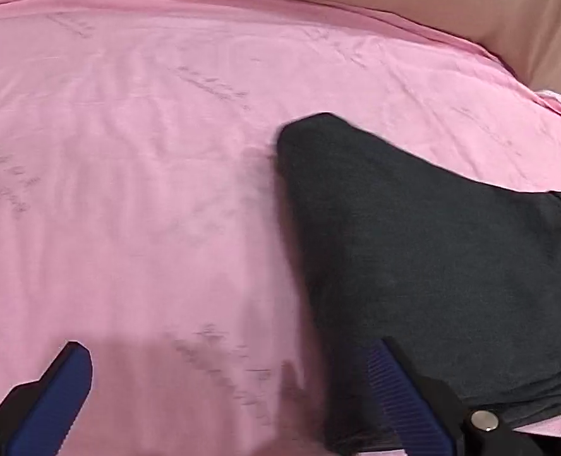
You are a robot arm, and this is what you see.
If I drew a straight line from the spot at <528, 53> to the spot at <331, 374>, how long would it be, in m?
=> ~0.640 m
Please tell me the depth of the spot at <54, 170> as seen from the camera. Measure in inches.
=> Depth: 9.0 in.
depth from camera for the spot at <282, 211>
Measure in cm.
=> 25.2 cm or so.
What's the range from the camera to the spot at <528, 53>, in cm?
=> Somewhere near 51.0 cm.
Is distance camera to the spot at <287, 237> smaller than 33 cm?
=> Yes.
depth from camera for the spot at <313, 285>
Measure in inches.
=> The depth is 8.3 in.
